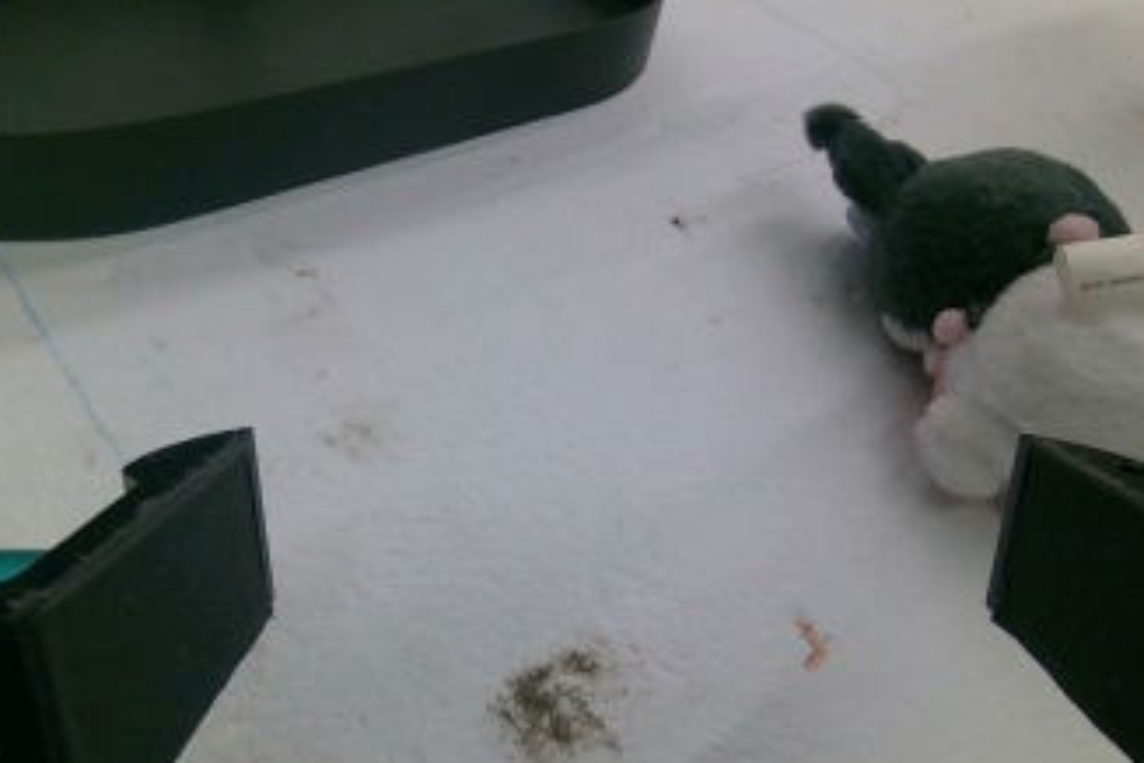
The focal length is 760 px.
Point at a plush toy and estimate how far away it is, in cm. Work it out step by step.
Location: (1019, 288)
Opposite edges: (886, 326), (1134, 238)
Span in the image = √((1134 − 886)² + (326 − 238)²) = 263 px
Real span ≈ 6.2 cm
Distance from the camera = focal length × real span / span in the image = 760 × 6.2 / 263 = 17.9 cm
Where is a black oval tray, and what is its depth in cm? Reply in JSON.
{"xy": [92, 159], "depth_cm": 18.4}
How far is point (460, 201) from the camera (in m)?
0.233
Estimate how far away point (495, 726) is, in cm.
13.7
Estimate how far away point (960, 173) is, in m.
0.195
